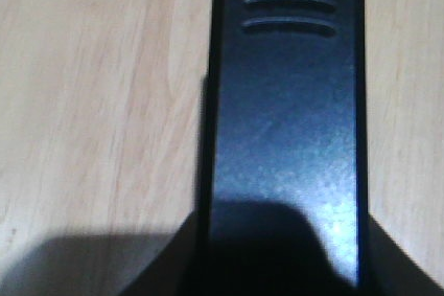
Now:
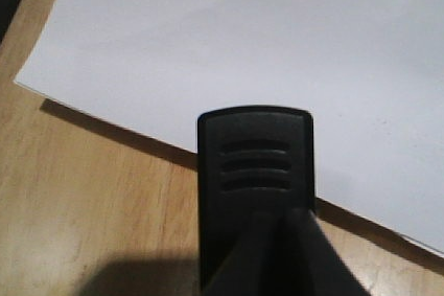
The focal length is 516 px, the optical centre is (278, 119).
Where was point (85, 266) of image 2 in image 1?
[13, 230]
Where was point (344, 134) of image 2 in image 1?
hidden
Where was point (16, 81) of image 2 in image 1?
out of view
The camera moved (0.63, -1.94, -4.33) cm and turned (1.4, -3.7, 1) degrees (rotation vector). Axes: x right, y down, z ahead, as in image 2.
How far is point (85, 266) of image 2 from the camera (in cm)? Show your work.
Same point in image 1: (13, 230)
Lens distortion: small
Without the rotation = (13, 230) rotated by (-1.4, 3.7, -1) degrees = (54, 244)
Shift in x = 54 − 85 = -31 px
Pixels from centre = 54 − 278 = -224 px
Depth = (focal length × move right − pixels from centre × move ahead) ÷ shift = (516 × 0.63 − (-224) × (-4.33)) ÷ (-31) = (325.08 − 969.92) ÷ (-31) = -644.84 ÷ (-31) = 20.8 cm
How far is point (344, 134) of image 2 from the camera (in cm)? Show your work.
Same point in image 1: hidden, so can't triangulate
Estimated depth ≈ 23.0 cm
